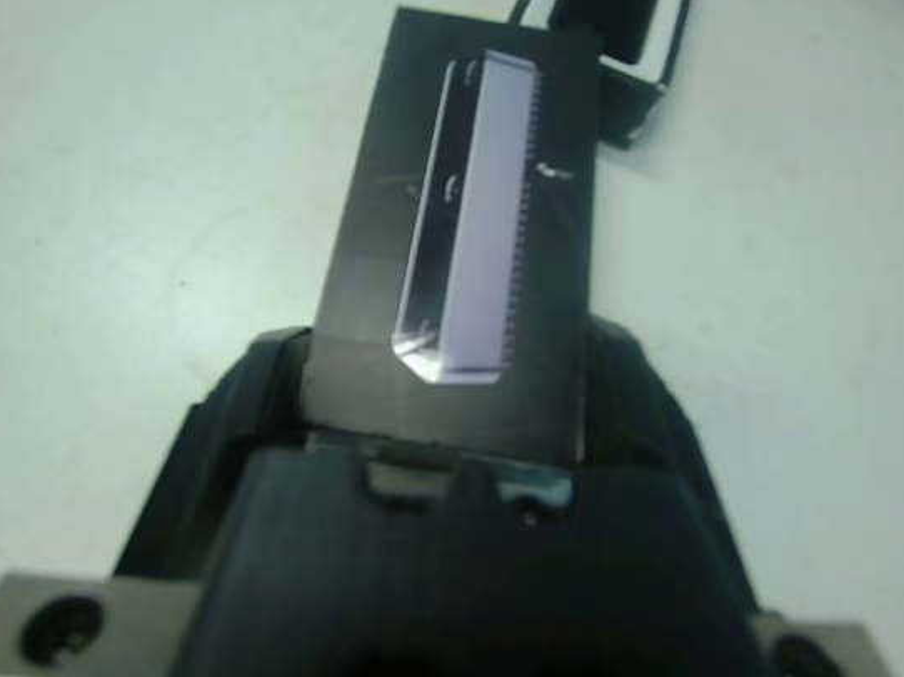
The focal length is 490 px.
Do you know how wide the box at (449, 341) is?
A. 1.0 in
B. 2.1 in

B

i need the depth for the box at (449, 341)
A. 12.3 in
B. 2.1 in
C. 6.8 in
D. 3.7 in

D

